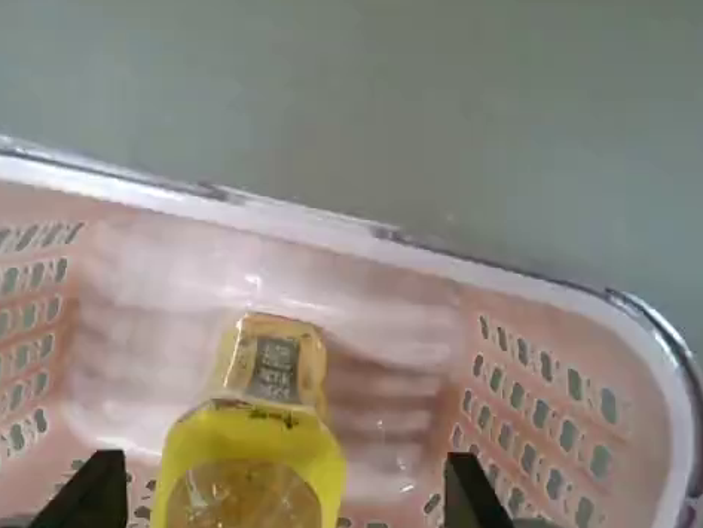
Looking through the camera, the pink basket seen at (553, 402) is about 25.6 centimetres away.
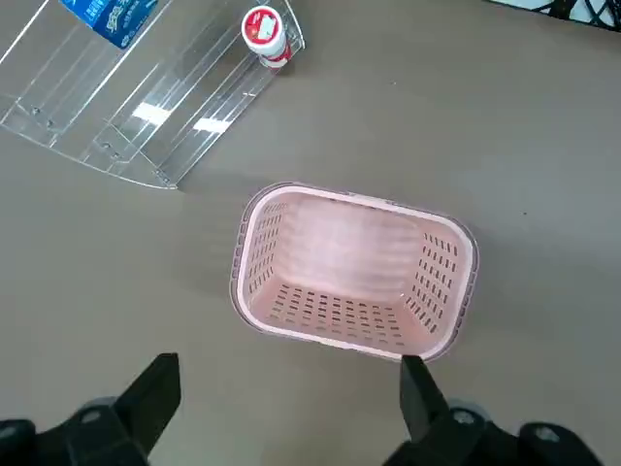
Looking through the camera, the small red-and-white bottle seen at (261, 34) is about 48.4 centimetres away.
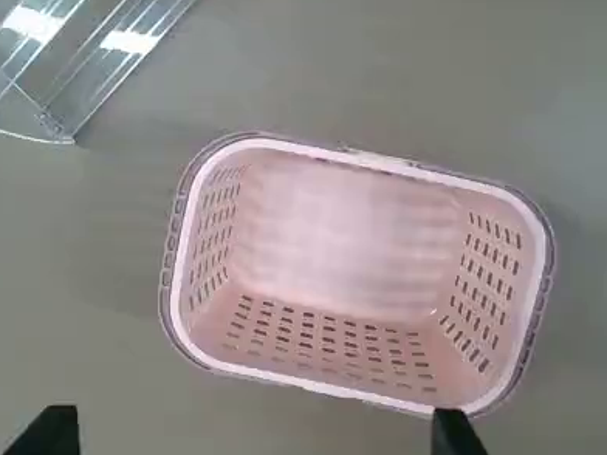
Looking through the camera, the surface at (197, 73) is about 62.1 centimetres away.
